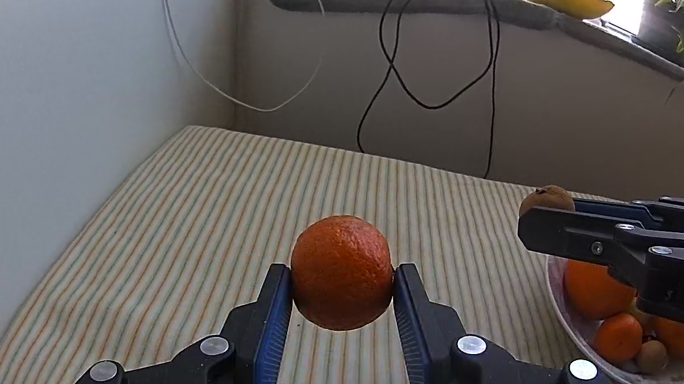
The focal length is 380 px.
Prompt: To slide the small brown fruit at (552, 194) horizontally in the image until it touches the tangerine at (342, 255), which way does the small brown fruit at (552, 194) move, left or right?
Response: left

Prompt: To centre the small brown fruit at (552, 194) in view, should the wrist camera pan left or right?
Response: right

